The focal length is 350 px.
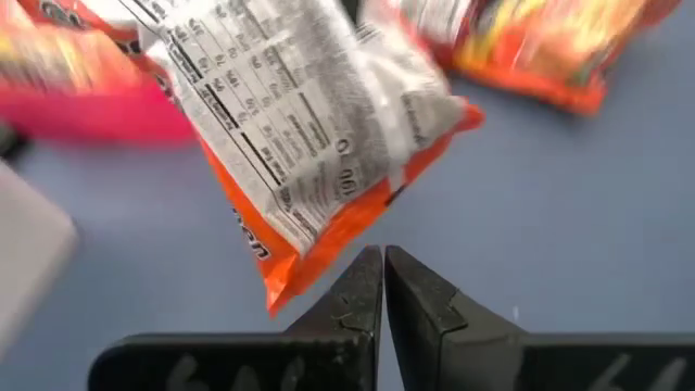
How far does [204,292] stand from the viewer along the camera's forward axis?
213mm

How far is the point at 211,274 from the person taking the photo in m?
0.22

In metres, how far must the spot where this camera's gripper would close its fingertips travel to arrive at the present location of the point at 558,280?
0.12

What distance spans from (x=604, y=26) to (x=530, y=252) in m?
0.15

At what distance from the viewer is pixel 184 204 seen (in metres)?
0.26

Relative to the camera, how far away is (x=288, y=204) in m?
0.09

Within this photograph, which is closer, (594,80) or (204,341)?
(204,341)

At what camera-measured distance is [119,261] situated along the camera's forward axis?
0.24 meters

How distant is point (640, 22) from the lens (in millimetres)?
227

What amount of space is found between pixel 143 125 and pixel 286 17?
0.24m

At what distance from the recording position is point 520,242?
0.20 m

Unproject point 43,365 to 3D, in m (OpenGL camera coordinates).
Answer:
(-0.181, -0.098, -0.205)

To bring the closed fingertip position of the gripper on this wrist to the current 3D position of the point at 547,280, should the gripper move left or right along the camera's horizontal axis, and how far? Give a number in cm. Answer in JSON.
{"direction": "right", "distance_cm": 9.2}

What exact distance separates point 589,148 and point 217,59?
228 millimetres

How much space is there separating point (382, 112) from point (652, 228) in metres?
0.19

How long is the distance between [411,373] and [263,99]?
0.239 feet

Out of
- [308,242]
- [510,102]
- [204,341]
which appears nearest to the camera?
[204,341]

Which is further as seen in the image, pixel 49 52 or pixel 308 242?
pixel 49 52

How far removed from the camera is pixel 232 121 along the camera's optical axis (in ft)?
0.29

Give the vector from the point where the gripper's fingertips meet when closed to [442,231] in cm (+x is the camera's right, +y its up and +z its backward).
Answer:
(4.4, 0.0, -9.8)

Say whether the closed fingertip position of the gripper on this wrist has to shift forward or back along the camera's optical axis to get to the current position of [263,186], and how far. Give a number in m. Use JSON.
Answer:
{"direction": "back", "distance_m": 0.020}

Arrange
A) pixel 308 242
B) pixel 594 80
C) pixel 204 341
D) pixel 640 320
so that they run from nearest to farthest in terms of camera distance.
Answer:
pixel 204 341 < pixel 308 242 < pixel 640 320 < pixel 594 80

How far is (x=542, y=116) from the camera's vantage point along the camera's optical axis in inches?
9.54

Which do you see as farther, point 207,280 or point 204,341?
point 207,280

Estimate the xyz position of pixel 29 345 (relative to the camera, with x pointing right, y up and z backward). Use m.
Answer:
(-0.197, -0.090, -0.214)

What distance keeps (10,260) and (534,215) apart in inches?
12.31

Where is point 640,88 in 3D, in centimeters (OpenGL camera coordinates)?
(20.1, 7.6, -24.1)
